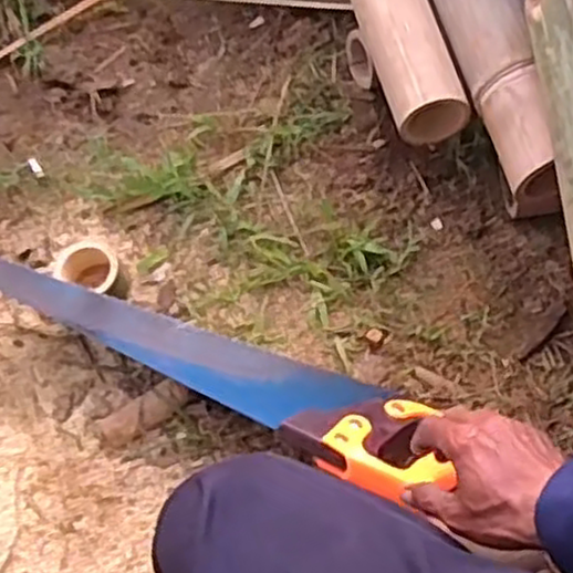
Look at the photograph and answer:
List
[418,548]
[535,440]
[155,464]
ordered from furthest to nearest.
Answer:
[155,464] → [535,440] → [418,548]

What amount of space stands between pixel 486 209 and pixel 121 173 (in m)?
0.38

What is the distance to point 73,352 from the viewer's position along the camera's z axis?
829 millimetres

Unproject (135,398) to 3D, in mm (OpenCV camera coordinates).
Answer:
(-137, 104, 789)

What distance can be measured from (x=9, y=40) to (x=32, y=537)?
1.835ft

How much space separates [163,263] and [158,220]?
0.161 feet

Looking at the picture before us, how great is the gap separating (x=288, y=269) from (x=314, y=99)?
19.9 centimetres

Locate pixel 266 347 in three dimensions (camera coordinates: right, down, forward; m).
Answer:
(-0.019, 0.060, 0.815)

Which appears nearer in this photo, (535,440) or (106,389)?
(535,440)

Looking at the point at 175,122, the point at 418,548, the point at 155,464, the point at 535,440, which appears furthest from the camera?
the point at 175,122

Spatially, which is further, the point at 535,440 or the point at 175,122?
the point at 175,122

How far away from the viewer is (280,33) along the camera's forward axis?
96.5 centimetres

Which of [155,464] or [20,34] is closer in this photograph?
[155,464]

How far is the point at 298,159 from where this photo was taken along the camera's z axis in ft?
2.94

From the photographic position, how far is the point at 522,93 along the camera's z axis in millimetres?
722

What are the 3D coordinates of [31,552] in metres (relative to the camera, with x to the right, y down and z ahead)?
(-0.219, 0.231, 0.748)

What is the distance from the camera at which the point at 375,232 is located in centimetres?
85.2

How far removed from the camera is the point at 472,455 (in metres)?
0.54

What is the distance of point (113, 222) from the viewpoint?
2.903 ft

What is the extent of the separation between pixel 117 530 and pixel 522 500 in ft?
1.26

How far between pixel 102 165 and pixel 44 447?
297 millimetres

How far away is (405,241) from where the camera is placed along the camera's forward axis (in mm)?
848

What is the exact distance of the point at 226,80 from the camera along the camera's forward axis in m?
0.95
